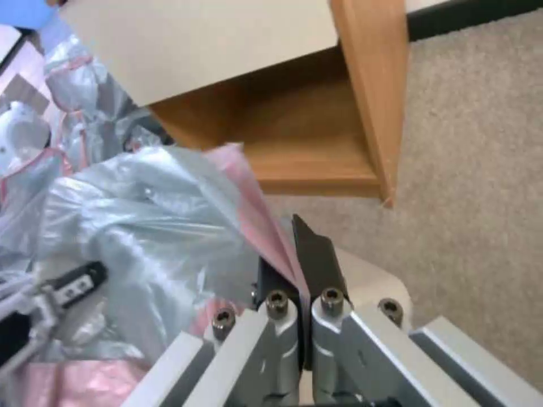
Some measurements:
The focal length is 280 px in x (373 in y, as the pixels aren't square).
the spot at pixel <74, 268> camera depth - 24.2 cm
measured depth of the spot at pixel <86, 344> - 23.0 cm
the spot at pixel <86, 344> to the spot at pixel <302, 311> straight line - 22.3 cm
camera-to-spot at pixel <516, 198> distance - 41.0 cm
the spot at pixel <78, 91> distance from viewpoint - 82.3 cm
estimated depth of the spot at pixel <69, 355> - 22.4 cm
distance between the spot at pixel <74, 268> and the spot at pixel <69, 355> - 5.4 cm
